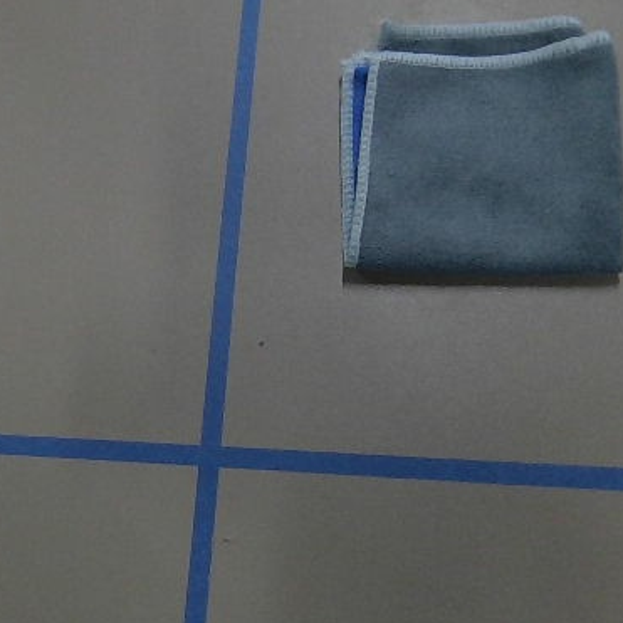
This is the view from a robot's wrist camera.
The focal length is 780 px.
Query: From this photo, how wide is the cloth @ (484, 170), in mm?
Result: 129 millimeters
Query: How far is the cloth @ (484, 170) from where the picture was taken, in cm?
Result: 37.3 centimeters
